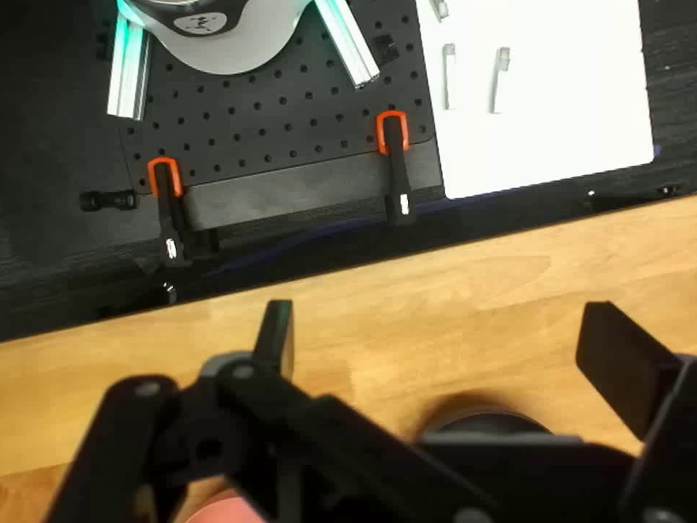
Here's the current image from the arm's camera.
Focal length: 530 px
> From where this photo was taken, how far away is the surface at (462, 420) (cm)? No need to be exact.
About 54 centimeters
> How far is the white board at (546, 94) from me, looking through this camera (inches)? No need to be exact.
About 21 inches
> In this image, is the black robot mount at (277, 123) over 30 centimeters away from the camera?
Yes
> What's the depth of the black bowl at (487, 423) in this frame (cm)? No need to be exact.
About 55 centimeters
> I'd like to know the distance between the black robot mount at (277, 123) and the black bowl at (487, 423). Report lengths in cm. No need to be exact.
About 37 centimeters
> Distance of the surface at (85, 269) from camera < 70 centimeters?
No
